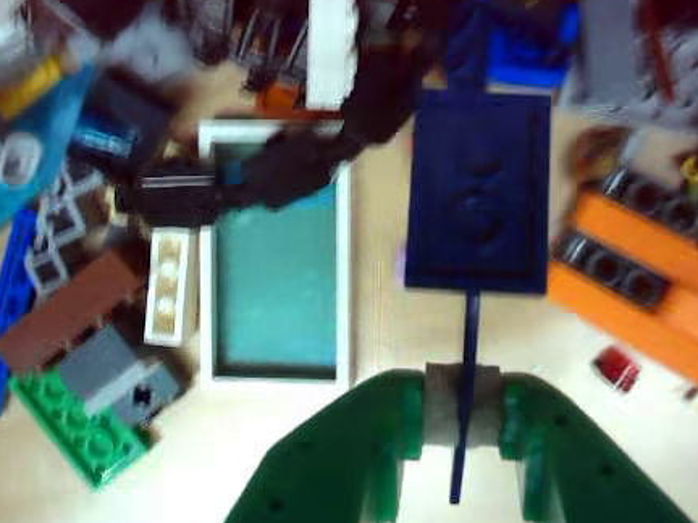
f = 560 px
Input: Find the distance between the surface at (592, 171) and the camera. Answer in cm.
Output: 14.3 cm
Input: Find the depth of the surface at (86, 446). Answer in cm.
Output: 16.4 cm
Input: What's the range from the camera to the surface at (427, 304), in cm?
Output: 15.8 cm
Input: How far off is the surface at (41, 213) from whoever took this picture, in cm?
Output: 15.6 cm
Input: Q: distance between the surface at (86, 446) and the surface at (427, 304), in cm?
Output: 10.4 cm
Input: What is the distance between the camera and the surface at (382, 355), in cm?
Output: 16.0 cm
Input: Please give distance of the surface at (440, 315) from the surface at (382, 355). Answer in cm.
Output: 2.0 cm
